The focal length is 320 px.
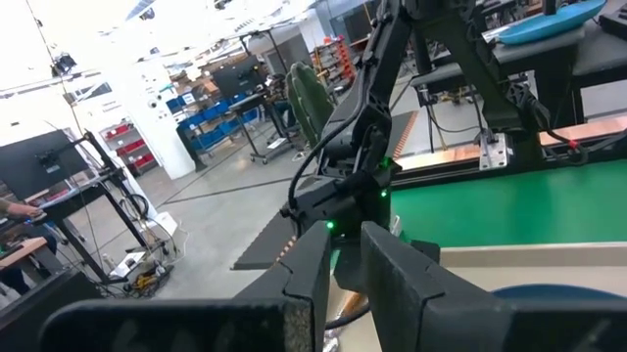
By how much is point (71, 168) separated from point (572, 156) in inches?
167.19

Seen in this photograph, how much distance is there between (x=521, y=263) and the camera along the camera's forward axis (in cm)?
52.4

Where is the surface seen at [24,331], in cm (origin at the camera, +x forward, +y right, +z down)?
(210.9, -195.8, 102.3)

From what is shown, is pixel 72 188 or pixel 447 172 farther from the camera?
pixel 72 188

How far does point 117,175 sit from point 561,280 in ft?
13.322

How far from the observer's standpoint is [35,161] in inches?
123.78

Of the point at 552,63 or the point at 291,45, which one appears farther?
the point at 291,45

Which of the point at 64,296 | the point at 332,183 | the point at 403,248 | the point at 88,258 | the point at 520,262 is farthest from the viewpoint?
the point at 88,258

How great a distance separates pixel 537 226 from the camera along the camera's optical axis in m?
0.623

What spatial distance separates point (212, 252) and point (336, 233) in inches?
134.10

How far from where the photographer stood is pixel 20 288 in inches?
102.64

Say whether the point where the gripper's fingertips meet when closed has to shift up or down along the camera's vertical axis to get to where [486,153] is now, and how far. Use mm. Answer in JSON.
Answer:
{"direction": "up", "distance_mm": 100}

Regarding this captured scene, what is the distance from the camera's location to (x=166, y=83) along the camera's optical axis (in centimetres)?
647.9

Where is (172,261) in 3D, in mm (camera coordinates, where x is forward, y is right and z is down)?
(3660, -1662, 953)

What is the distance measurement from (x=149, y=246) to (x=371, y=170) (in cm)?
393.1

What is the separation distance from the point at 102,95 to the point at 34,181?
11.808 ft

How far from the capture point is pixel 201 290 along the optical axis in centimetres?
284.6

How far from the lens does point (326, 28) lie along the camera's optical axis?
260.19 inches

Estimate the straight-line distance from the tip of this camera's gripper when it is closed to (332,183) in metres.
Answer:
0.297

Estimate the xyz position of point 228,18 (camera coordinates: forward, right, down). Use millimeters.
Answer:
(6658, -1848, -3417)

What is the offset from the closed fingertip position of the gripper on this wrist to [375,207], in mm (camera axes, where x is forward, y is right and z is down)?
(281, 63, 16)

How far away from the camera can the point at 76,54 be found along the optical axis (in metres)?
5.370

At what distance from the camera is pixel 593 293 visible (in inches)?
15.21

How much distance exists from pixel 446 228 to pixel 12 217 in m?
3.671

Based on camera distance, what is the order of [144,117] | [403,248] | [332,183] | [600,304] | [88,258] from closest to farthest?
1. [600,304]
2. [403,248]
3. [332,183]
4. [88,258]
5. [144,117]

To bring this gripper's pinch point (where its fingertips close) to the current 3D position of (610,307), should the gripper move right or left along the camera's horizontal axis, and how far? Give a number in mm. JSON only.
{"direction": "right", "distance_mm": 23}

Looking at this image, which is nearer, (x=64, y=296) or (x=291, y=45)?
(x=64, y=296)
